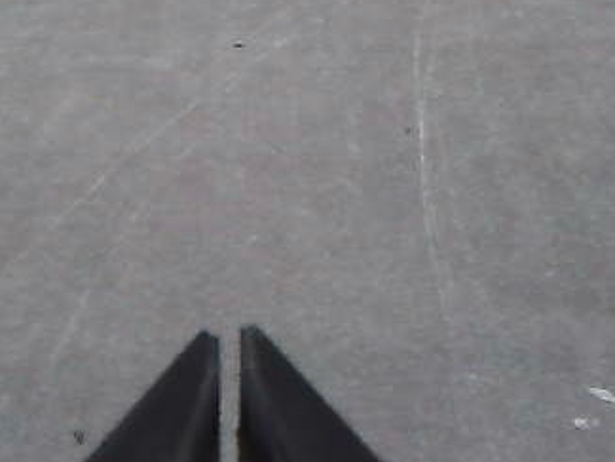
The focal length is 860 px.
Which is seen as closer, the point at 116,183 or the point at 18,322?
the point at 18,322

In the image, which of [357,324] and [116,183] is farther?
[116,183]

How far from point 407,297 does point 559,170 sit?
0.106 meters

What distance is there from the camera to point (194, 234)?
32.1cm

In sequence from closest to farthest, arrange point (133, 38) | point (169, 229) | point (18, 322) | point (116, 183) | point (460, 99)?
point (18, 322) < point (169, 229) < point (116, 183) < point (460, 99) < point (133, 38)

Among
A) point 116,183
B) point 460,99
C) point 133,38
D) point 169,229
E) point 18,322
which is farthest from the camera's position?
point 133,38

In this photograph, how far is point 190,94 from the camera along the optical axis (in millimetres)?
402

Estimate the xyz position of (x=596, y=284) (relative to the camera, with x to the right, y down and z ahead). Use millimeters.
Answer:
(99, 18, 312)

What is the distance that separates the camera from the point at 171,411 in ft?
0.325

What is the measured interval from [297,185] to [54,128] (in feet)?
0.379

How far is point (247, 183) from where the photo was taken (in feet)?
1.142

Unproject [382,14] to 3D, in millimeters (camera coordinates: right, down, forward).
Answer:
(42, -121, 478)

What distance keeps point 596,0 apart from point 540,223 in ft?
0.730

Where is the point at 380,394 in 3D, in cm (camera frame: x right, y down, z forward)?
(2.2, 4.9, 26.7)

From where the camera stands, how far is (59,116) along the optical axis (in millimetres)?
382

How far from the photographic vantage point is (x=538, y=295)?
306 mm

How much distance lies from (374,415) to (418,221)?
0.313 feet

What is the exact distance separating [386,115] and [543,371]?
15.4 cm

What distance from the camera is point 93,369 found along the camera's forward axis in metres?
0.268

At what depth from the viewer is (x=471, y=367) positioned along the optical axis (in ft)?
0.912

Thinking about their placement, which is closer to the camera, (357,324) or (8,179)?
(357,324)

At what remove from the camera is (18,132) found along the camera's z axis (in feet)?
1.215

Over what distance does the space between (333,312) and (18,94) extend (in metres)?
0.201
